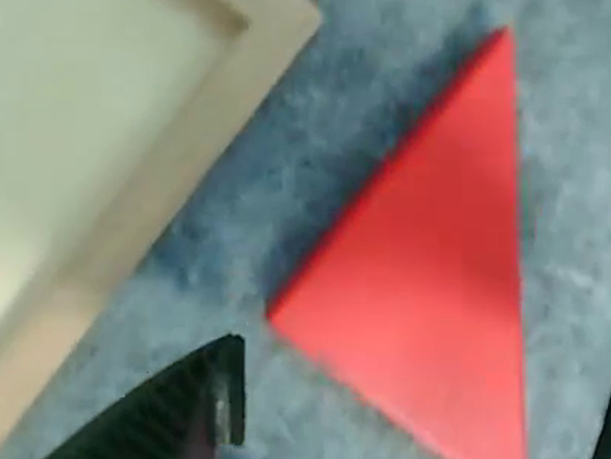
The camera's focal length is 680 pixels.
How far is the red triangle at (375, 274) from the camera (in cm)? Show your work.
True size: about 4.3 cm
Endpoints: (291, 277), (520, 270)
Size in the image = sqrt((520 - 291)^2 + (277 - 270)^2) = 229 px
Depth = focal length * true size / size in the image = 680 * 4.3 / 229 = 12.8 cm
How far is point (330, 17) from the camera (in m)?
0.124
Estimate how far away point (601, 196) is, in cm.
13.4
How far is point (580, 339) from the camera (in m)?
0.140
